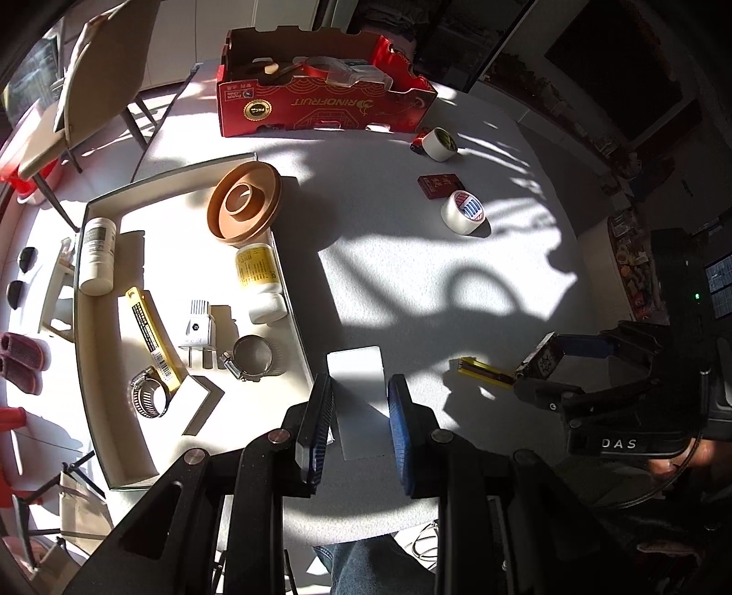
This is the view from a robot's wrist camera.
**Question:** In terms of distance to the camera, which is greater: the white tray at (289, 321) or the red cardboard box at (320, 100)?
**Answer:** I'd go with the red cardboard box.

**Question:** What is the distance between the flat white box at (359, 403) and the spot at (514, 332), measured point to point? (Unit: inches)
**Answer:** approx 11.0 in

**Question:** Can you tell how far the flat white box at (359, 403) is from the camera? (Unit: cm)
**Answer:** About 11.5 cm.

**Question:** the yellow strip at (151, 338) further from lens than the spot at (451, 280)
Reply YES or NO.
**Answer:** NO

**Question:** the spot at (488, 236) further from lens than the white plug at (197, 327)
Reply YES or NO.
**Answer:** YES

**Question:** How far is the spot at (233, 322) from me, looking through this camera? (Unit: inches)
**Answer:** Close to 8.9 in.

